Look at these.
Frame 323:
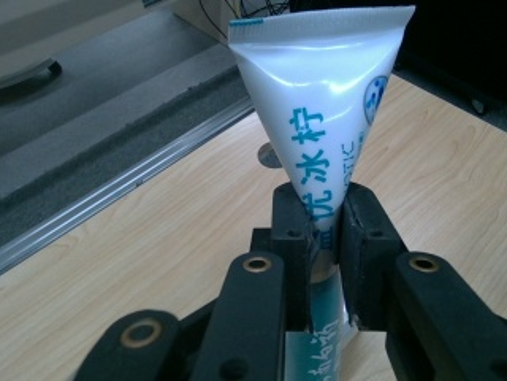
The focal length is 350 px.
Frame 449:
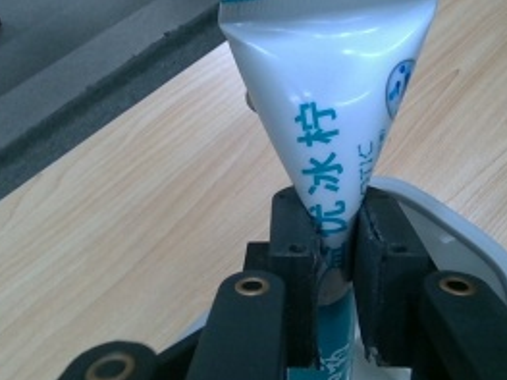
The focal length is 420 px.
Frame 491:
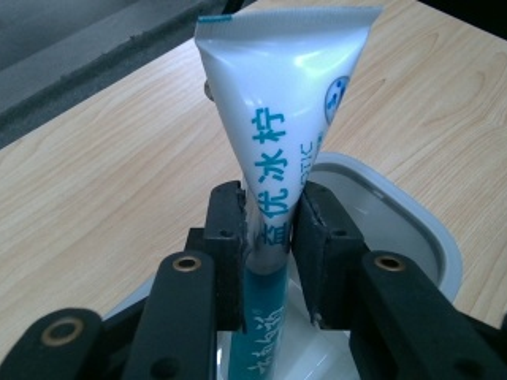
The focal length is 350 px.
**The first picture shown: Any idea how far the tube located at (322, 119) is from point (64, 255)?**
roughly 0.403 m

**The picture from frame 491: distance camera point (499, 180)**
roughly 0.278 m

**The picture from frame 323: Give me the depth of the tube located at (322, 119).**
roughly 0.081 m

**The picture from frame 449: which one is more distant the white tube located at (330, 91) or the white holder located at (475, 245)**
the white holder

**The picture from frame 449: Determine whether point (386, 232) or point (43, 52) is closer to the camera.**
point (386, 232)

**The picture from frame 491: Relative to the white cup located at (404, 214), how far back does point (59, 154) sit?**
roughly 0.144 m

